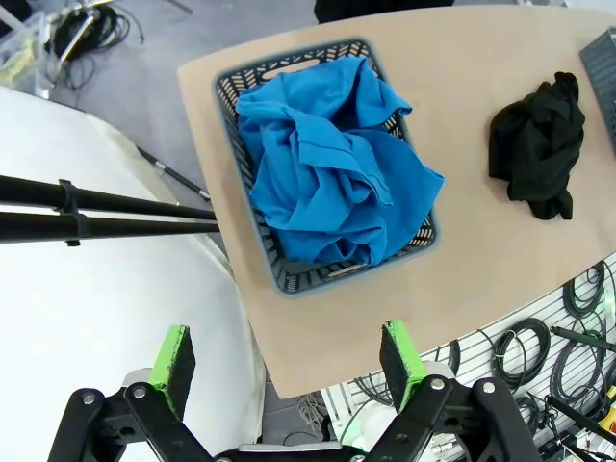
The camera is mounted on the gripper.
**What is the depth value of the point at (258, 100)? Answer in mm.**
382

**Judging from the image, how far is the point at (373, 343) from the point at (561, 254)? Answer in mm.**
419

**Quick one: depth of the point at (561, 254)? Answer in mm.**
566

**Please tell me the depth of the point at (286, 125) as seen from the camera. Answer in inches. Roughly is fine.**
15

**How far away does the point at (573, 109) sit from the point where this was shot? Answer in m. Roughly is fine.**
0.48

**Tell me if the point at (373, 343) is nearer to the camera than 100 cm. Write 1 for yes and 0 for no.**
1

